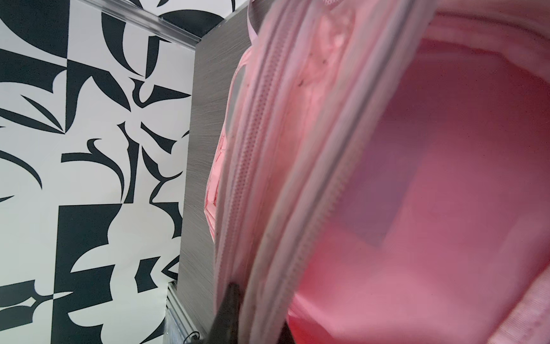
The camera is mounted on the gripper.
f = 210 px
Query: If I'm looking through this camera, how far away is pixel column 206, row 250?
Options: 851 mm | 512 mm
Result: 512 mm
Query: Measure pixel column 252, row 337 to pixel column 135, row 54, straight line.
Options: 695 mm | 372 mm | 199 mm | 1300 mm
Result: 695 mm
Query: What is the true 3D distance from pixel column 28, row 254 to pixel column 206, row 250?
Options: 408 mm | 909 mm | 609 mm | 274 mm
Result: 408 mm
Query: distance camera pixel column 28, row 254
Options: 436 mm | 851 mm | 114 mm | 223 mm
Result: 436 mm
